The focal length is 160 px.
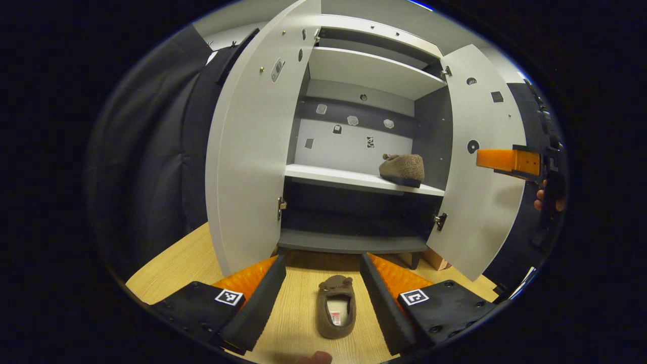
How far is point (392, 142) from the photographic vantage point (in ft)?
2.19

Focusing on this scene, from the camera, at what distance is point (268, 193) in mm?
307

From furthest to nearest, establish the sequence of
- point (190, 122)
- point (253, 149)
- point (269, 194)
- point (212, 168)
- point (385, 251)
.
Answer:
point (190, 122)
point (385, 251)
point (269, 194)
point (253, 149)
point (212, 168)

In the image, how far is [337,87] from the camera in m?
0.62

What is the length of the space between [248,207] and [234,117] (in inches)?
5.65

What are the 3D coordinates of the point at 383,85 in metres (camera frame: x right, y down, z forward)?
(0.288, -0.528, 0.588)

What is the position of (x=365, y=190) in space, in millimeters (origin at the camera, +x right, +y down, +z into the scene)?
(183, 31, 667)

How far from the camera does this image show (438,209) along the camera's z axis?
433 millimetres

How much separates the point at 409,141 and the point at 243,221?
29.73 inches

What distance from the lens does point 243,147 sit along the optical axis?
0.17 meters

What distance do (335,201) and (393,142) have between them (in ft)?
1.33

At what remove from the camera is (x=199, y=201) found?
816mm

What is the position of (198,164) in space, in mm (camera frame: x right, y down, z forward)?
(-749, -141, 765)

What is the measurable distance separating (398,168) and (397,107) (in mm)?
495

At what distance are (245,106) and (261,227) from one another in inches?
9.19

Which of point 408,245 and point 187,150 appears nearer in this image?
point 408,245

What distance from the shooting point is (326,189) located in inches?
26.42

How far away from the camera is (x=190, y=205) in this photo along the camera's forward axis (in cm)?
78.7

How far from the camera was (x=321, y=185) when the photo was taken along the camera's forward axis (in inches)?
26.31

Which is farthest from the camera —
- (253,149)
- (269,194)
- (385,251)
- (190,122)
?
(190,122)

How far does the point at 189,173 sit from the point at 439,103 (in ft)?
4.41

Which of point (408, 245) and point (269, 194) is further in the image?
point (408, 245)
